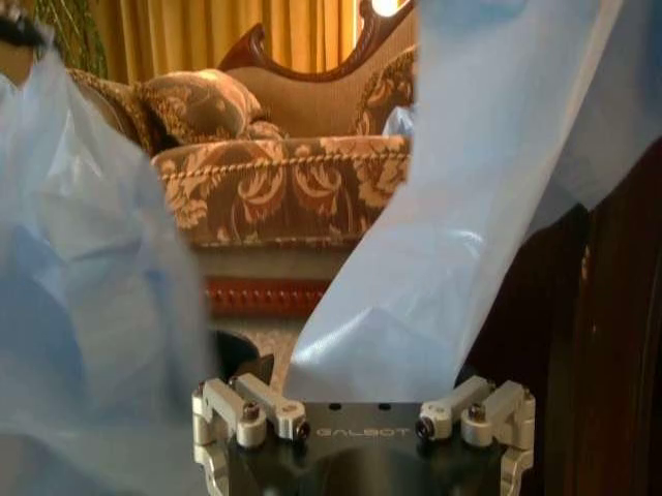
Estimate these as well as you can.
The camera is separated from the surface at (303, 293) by 103.4 centimetres.
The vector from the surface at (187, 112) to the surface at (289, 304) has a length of 54.9 centimetres.
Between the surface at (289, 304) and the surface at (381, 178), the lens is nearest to the surface at (381, 178).
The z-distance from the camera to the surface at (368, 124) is 146.0 centimetres.
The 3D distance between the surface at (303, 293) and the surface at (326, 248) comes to 13.0 centimetres.
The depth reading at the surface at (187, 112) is 104.1 centimetres.
